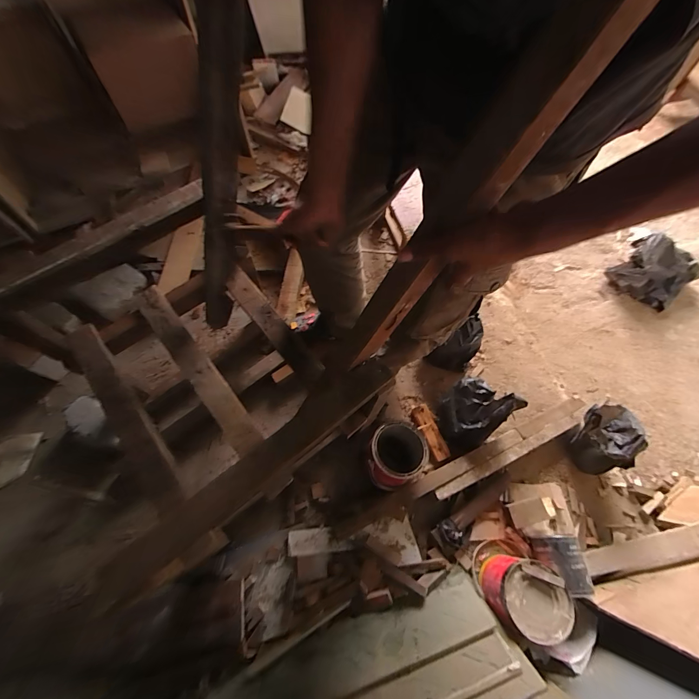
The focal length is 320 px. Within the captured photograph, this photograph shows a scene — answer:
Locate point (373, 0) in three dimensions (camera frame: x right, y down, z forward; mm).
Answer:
(25, -374, 346)

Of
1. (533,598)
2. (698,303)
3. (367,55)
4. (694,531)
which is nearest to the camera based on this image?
(367,55)

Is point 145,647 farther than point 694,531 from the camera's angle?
No

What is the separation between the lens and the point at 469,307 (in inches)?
23.33

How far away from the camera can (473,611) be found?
2.519 feet

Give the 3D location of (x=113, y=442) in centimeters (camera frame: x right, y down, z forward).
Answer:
(-68.9, 27.1, 92.9)

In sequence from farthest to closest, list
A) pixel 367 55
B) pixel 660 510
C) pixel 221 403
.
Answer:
pixel 660 510, pixel 221 403, pixel 367 55

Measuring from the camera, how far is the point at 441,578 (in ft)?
2.747

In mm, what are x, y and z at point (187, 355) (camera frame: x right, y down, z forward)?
(-371, 15, 731)

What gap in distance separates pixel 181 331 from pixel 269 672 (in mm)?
823

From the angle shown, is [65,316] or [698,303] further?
[698,303]

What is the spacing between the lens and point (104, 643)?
0.776 m

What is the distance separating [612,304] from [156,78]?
2122 mm

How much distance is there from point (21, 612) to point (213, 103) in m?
1.212

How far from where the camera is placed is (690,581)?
2.536ft

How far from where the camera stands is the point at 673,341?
4.116 ft

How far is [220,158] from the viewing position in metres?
0.572

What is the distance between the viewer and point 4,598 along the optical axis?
77.4cm

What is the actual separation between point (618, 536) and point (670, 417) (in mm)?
498

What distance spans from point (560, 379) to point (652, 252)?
60.3 cm

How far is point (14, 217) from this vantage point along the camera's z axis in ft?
3.744

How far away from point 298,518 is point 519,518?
62.2 cm

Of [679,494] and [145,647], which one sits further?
[679,494]
